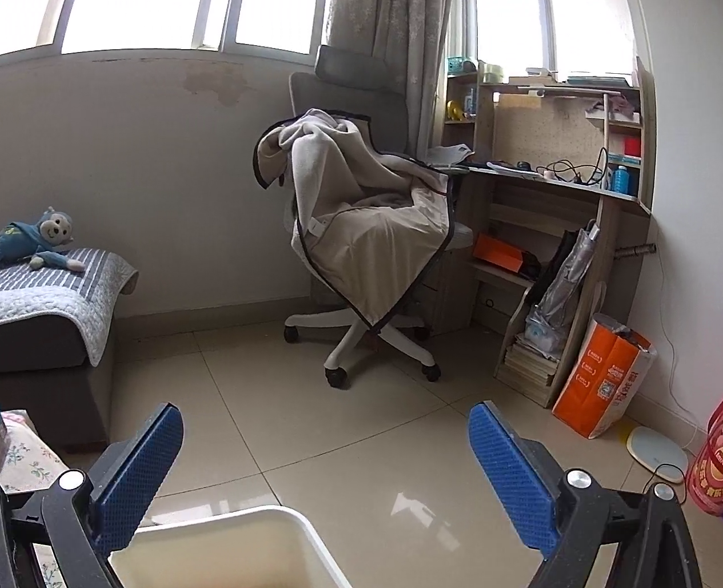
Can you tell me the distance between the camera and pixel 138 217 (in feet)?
3.25

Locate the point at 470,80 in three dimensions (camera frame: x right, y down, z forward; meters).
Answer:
(0.547, -1.031, 1.431)

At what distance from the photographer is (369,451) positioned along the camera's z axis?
0.78 metres

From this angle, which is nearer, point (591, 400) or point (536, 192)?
point (591, 400)

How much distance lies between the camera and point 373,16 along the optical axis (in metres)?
1.11

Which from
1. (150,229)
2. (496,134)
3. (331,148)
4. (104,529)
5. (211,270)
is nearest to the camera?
(104,529)

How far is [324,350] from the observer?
1.22m

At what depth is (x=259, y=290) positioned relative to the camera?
1349mm

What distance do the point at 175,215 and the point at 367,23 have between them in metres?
1.07

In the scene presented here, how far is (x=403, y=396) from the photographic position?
101.9cm

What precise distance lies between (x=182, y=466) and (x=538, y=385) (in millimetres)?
1055

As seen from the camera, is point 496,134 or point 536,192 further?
point 496,134

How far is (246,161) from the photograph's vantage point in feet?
3.79

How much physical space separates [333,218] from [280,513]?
0.69 meters

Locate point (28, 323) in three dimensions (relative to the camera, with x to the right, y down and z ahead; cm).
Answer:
(-58.0, 4.4, 41.0)

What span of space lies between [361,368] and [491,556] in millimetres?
732

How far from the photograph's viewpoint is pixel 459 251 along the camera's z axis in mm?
1403

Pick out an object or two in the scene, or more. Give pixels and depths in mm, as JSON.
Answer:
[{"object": "orange bag", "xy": [605, 381], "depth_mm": 813}, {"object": "office chair", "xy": [363, 72], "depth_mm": 1175}, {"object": "white trash bin", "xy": [328, 576], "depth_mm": 254}]
